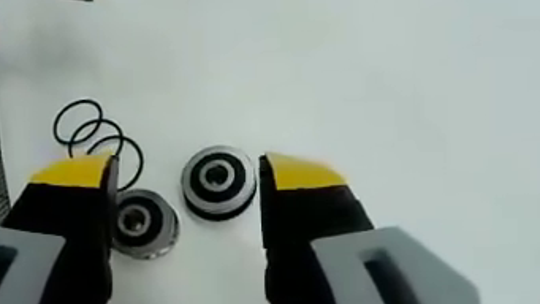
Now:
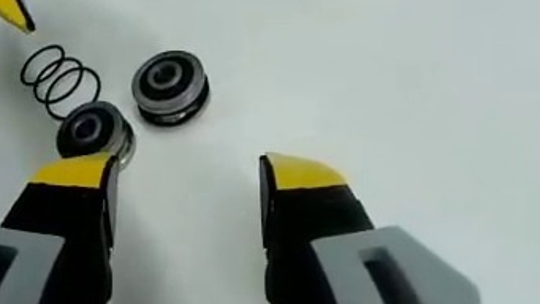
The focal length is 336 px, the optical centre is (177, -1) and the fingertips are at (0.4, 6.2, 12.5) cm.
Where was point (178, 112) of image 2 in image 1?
[225, 209]
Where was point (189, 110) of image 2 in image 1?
[237, 210]
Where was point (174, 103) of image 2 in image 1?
[224, 204]
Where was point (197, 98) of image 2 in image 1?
[246, 200]
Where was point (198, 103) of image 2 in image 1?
[246, 202]
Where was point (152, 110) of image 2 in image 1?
[200, 205]
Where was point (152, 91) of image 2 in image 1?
[204, 190]
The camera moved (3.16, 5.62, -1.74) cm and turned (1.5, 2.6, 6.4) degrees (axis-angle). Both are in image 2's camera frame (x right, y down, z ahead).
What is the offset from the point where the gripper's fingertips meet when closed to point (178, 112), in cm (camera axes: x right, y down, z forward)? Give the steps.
In image 1: (225, 209)
Lens distortion: too large to triangulate
Depth by eye ≈ 16.7 cm
Right of the camera ≈ 0.1 cm
Down from the camera ≈ 5.8 cm
From the fingertips = (right, down, depth) - fingertips = (0.1, 5.8, 16.7) - (0.4, 6.2, 12.5) = (-0.3, -0.4, 4.2) cm
Between the fingers? no
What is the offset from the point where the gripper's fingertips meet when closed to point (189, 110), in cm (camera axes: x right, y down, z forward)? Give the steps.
In image 1: (237, 210)
Lens distortion: too large to triangulate
Depth by eye ≈ 16.9 cm
Right of the camera ≈ 0.6 cm
Down from the camera ≈ 5.8 cm
From the fingertips = (right, down, depth) - fingertips = (0.6, 5.8, 16.9) - (0.4, 6.2, 12.5) = (0.2, -0.4, 4.4) cm
Between the fingers? no
